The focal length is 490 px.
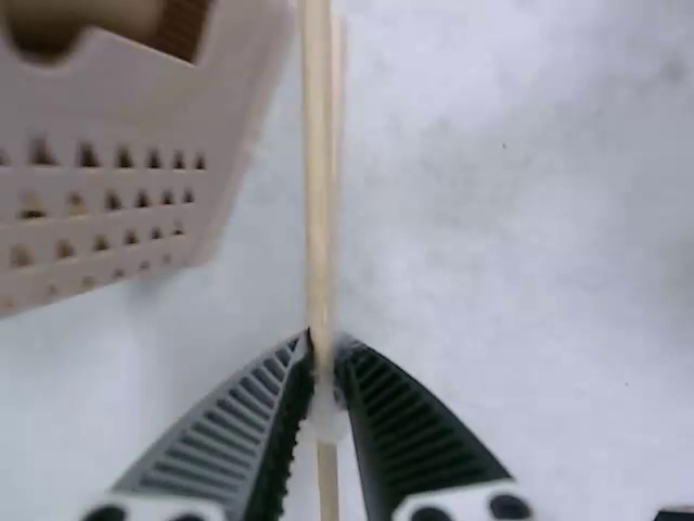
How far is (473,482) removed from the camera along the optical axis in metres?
0.083

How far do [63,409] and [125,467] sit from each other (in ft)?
0.172

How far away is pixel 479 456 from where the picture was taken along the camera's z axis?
0.088 metres

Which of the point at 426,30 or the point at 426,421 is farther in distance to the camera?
the point at 426,30

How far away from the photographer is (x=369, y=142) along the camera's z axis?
22.0cm

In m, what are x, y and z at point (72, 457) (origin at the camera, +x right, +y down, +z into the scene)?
(-0.170, 0.120, 0.304)

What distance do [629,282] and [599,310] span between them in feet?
0.054

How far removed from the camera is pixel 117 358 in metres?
0.281

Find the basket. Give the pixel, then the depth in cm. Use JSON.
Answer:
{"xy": [110, 207], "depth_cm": 16.1}

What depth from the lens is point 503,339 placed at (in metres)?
0.219

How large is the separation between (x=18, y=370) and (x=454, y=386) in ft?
0.872

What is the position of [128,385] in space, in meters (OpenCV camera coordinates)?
(-0.125, 0.071, 0.282)

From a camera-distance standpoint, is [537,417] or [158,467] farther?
[537,417]

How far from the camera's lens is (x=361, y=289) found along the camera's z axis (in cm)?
23.3

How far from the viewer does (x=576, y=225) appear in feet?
0.670

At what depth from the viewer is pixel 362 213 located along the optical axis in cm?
22.7

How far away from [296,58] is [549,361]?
0.176m
